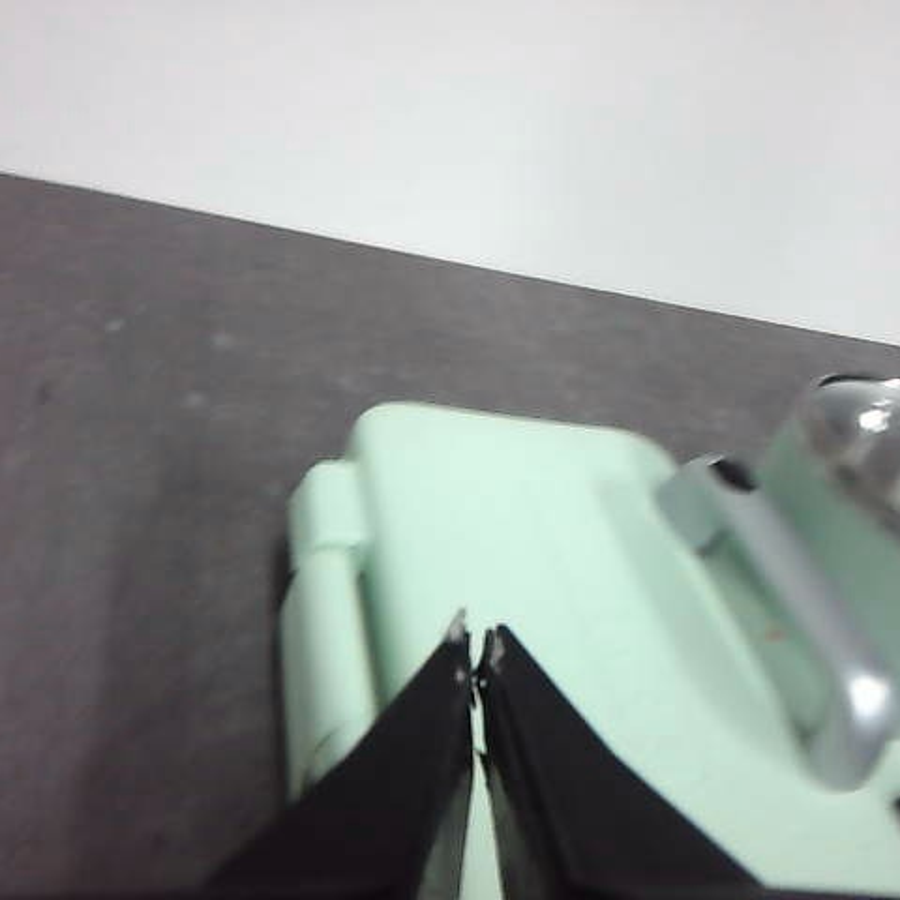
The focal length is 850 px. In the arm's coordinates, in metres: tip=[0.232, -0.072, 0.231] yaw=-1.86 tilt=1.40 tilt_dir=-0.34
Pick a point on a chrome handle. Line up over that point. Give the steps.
Chrome handle: pixel (829, 675)
Spot straight below the gripper: below the image
Error right in the image ≈ 0.144 m
Error up in the image ≈ 0.116 m
Image right, in the arm's axes = (cos(yaw), sin(yaw)) = (cos(-1.86), sin(-1.86)) = (-0.285, -0.958)
Image up, in the arm's axes = (-sin(yaw), cos(yaw)) = (0.958, -0.285)
Move = error right × image right + error up × image up = 0.144 × (-0.285, -0.958) + 0.116 × (0.958, -0.285) = (0.070, -0.171) m
New position = tip + move = (0.232, -0.072) + (0.070, -0.171) = (0.302, -0.243) m
Distance to move = √(0.070² + (-0.171)²) = 0.185 m
Lined up to begin with (within 0.02 m)? 0.185 ≥ 0.02, so no
